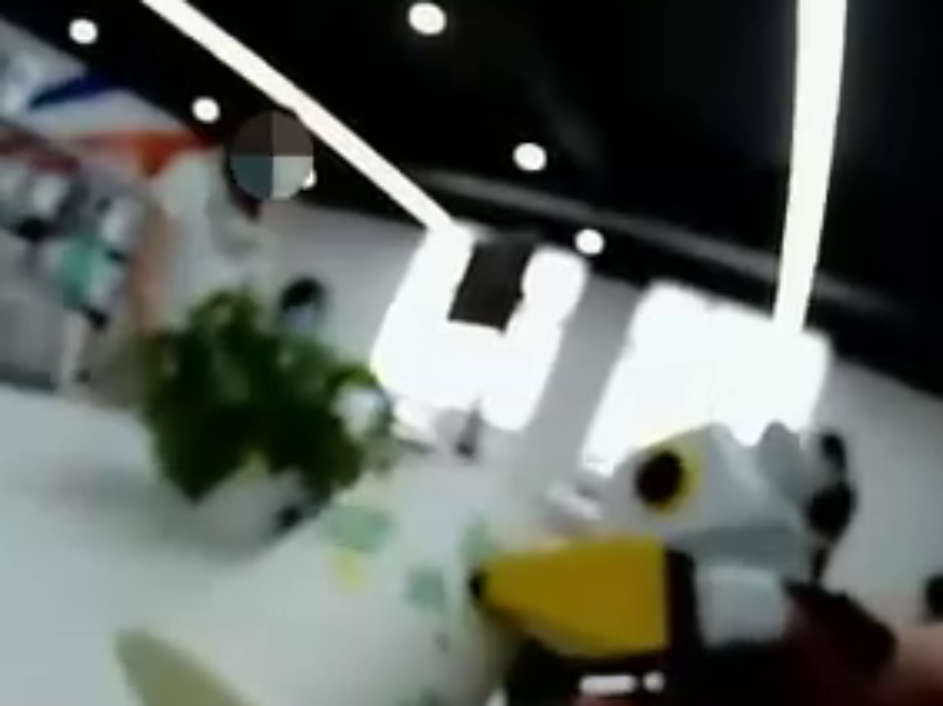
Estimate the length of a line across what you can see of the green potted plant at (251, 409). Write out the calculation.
Actual size ≈ 25.9 cm
Edge pixels: (160, 471), (335, 354)
Apparent size = √((335 − 160)² + (471 − 354)²) = 211 px
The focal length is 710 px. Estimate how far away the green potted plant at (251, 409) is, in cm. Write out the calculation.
Depth = focal length × actual size ÷ apparent size = 710 × 25.9 ÷ 211 = 87.2 cm
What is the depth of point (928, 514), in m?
4.432
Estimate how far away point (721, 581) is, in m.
0.177
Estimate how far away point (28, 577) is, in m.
0.547
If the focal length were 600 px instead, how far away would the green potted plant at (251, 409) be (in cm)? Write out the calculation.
Depth = focal length × actual size ÷ apparent size = 600 × 25.9 ÷ 211 = 73.6 cm
